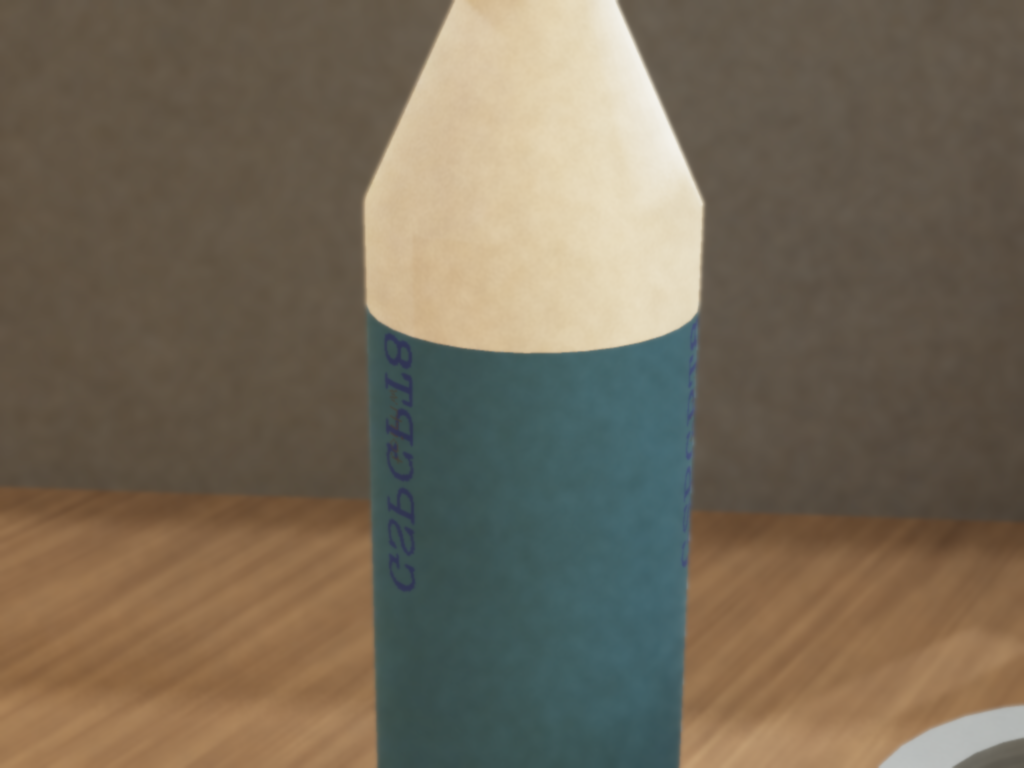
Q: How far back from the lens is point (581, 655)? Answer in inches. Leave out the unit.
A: 12.8
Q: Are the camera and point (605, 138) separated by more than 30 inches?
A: no
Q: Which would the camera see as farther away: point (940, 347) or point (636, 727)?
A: point (940, 347)
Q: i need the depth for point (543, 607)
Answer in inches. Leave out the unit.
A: 12.6
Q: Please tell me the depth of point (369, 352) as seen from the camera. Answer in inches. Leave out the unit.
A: 12.9
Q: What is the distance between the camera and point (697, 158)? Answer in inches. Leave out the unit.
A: 19.1
